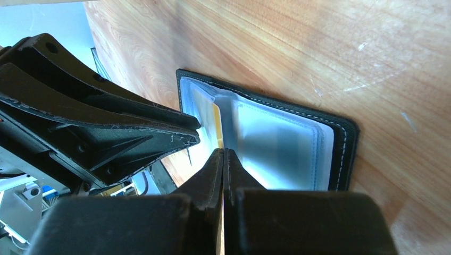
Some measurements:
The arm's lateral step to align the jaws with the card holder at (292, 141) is 4.1 centimeters right.
